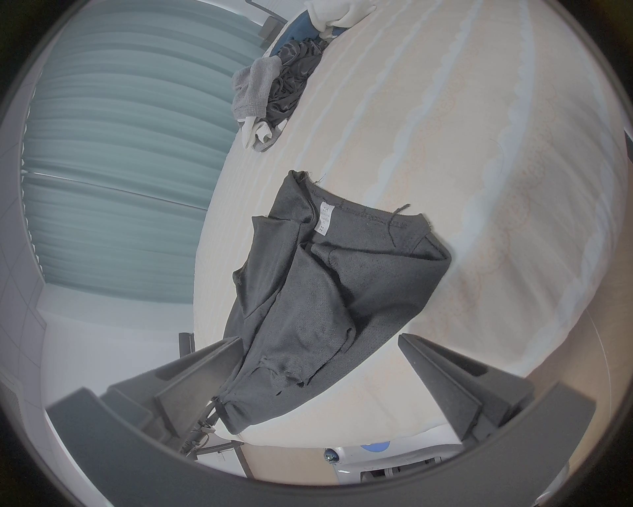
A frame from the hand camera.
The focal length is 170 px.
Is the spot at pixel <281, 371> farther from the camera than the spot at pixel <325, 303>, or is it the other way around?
The spot at pixel <281, 371>

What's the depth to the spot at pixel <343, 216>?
About 0.151 m

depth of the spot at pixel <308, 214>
About 0.183 m

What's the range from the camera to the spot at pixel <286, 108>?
About 0.281 m

